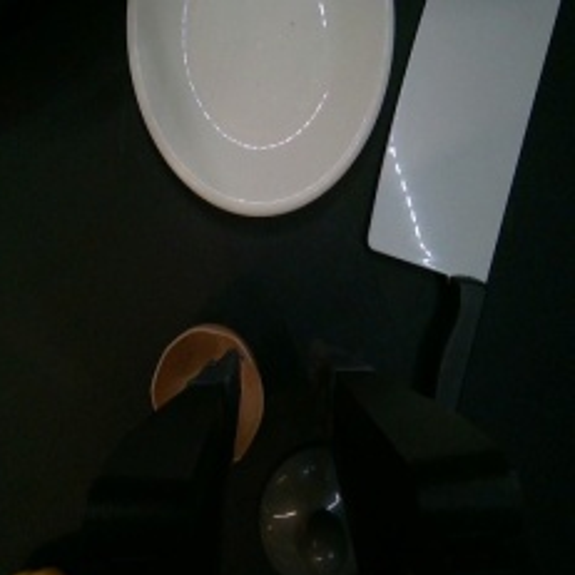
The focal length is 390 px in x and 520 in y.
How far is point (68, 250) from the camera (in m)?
0.172
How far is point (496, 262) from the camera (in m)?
0.167
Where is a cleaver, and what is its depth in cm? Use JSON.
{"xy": [464, 138], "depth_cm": 16.1}
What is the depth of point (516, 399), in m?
0.174
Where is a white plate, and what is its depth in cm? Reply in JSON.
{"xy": [262, 100], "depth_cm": 16.0}
